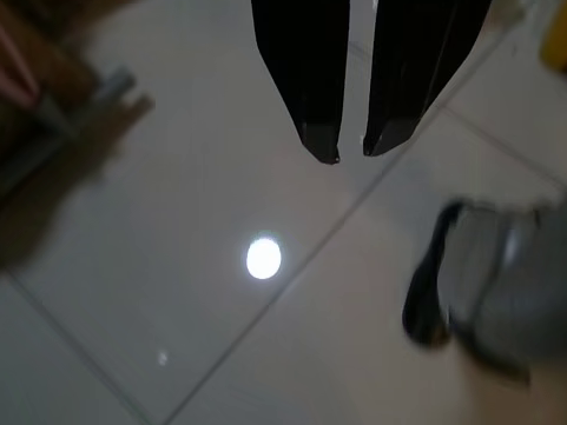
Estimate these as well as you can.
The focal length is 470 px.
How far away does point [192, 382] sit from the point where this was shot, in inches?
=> Estimated at 22.3 inches.
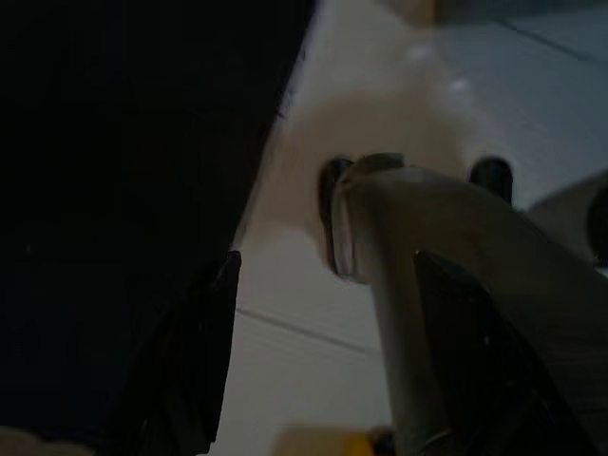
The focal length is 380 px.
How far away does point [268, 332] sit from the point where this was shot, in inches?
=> Estimated at 24.1 inches.
